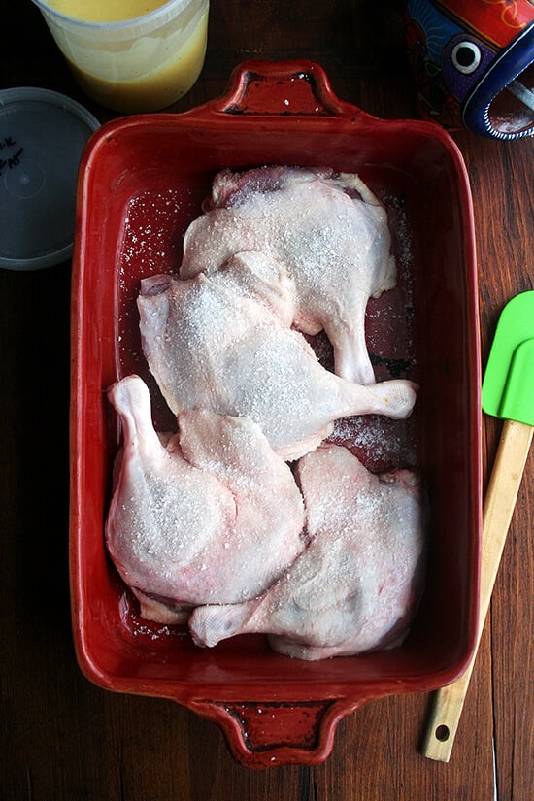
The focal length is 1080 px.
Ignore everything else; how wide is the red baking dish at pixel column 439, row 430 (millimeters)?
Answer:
229 mm
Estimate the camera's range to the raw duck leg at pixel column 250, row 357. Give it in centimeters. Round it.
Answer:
62 cm
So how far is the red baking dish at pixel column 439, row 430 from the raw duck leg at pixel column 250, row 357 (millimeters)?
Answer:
122 mm
